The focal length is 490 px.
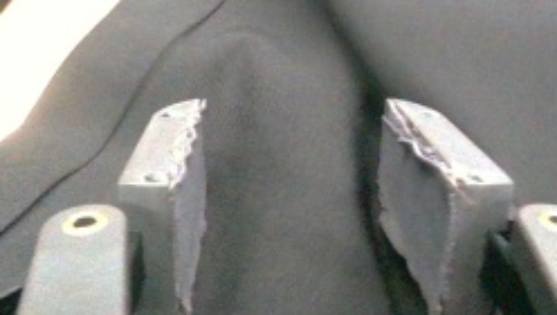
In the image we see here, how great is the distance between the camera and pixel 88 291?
57 mm

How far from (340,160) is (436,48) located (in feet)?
0.164

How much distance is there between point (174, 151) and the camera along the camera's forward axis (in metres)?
0.083

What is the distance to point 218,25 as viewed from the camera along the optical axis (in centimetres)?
16.8

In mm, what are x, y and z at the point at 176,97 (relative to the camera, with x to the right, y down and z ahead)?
(-32, -18, 148)

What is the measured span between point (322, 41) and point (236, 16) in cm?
3.2

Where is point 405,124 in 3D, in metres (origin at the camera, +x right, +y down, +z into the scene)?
(0.024, -0.006, 0.096)

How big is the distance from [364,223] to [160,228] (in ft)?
0.174

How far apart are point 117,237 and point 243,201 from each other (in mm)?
54

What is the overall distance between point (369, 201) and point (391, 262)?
18mm

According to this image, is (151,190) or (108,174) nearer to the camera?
(151,190)

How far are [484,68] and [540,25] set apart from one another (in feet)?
0.088

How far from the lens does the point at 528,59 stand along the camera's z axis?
14.0 centimetres

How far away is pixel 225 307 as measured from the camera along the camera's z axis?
98 millimetres

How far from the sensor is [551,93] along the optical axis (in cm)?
13.3

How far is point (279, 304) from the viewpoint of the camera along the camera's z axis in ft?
0.323

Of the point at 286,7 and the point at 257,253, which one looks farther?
the point at 286,7

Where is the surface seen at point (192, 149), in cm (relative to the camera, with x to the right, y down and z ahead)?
(-1.5, -0.1, 8.6)

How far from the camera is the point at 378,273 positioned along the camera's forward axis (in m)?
0.103

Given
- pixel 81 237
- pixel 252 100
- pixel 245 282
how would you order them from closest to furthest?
pixel 81 237 → pixel 245 282 → pixel 252 100

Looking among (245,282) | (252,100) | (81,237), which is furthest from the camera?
(252,100)

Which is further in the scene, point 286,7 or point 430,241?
point 286,7

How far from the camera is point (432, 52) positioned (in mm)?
145
